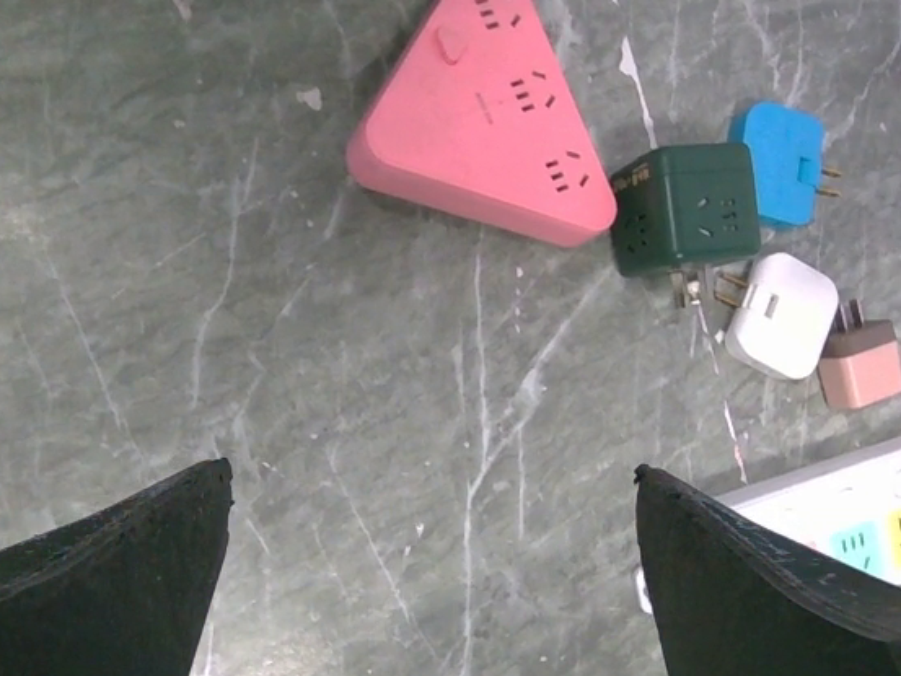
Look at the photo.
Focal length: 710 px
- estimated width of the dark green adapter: 67 mm
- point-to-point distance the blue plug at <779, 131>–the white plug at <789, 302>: 98 mm
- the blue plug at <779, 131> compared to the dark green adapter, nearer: the dark green adapter
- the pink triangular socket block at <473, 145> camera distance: 326 mm
